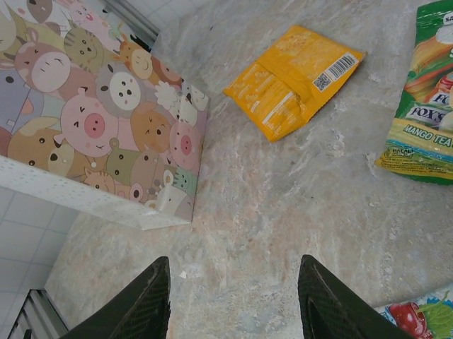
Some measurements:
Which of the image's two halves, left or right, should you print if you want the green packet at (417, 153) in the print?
right
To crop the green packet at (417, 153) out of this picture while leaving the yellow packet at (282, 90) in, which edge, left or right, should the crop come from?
right
